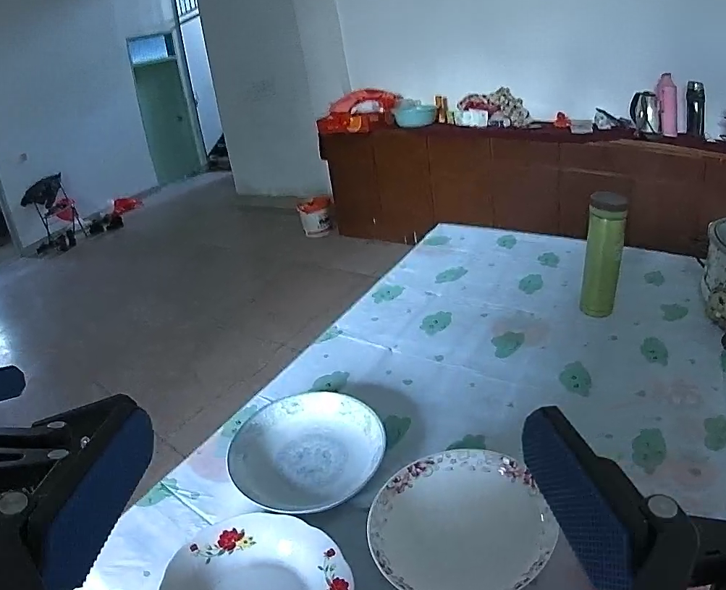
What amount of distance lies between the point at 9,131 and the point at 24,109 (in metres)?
0.323

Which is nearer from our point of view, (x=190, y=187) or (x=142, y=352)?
(x=142, y=352)

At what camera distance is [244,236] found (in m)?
3.543

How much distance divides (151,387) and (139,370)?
203 millimetres

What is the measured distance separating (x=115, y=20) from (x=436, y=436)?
21.160 feet

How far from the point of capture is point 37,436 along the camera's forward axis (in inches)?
4.55

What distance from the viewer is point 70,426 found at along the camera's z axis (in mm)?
131

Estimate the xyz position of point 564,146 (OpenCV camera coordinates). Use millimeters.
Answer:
(1092, -784, 2128)

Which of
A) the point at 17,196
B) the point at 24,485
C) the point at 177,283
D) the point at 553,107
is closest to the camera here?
the point at 24,485

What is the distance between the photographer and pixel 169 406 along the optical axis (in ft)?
5.986

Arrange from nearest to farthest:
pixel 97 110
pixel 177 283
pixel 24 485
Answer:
1. pixel 24 485
2. pixel 177 283
3. pixel 97 110

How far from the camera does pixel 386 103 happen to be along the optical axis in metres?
2.784

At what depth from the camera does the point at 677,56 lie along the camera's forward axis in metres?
1.760

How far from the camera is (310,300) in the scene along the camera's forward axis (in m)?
2.504

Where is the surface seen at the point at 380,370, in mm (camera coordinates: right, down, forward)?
(25, 105, 616)

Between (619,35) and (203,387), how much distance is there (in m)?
2.907

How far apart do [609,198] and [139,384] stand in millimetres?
2113

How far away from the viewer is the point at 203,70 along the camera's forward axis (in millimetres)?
5521

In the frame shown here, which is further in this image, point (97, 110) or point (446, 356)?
point (97, 110)

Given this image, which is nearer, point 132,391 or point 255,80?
point 132,391

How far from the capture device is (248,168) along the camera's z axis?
4.125 meters

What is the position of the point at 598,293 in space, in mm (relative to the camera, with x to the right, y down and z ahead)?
(372, 0, 631)

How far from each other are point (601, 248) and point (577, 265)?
209 mm
